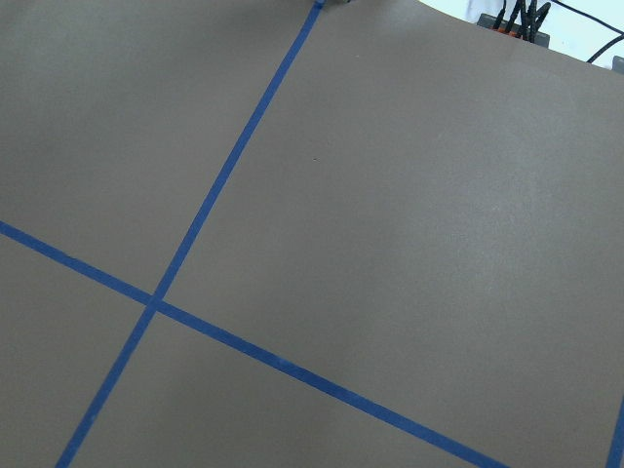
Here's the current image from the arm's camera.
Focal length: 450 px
Say the depth of the spot at [587, 164].
(1) 42.5 centimetres
(2) 10.3 centimetres
(3) 26.5 centimetres
(4) 16.6 centimetres
1
Is the camera more than 20 centimetres away from the spot at [271, 188]?
(1) No
(2) Yes
2
depth from camera for the spot at [55, 390]
(1) 76.6 centimetres
(2) 37.8 centimetres
2
